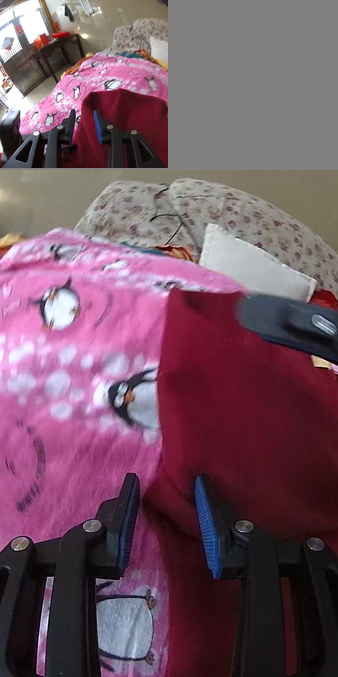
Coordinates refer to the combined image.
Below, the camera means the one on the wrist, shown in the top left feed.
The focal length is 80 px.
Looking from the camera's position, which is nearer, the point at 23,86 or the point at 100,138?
the point at 100,138

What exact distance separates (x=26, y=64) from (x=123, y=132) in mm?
2310

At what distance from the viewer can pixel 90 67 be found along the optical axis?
0.411m

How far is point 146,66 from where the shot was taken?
23.1 centimetres

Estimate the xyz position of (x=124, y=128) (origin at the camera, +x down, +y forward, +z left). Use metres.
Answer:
(0.078, 0.116, -0.074)

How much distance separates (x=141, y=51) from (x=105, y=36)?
29.95 inches

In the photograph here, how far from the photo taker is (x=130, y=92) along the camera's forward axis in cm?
14.9

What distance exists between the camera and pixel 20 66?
156.5 centimetres

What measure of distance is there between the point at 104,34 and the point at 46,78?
1885 mm

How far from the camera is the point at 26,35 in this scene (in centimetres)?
138.3

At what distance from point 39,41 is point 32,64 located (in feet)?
2.409

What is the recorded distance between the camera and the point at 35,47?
164.9cm

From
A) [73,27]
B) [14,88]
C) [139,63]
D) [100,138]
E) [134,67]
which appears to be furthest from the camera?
[14,88]

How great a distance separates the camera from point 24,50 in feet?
4.915

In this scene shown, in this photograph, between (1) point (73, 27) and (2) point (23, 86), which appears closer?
(1) point (73, 27)

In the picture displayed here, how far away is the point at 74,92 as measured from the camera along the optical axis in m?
0.275

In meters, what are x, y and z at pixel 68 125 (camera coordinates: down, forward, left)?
(0.044, 0.076, 0.017)
